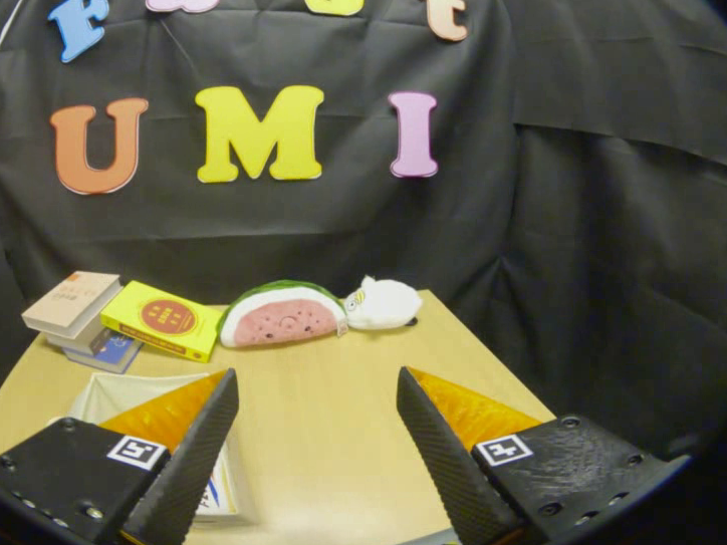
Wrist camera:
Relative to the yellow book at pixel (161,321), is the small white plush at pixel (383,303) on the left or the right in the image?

right

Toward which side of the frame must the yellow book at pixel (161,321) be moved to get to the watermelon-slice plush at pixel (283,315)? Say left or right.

right

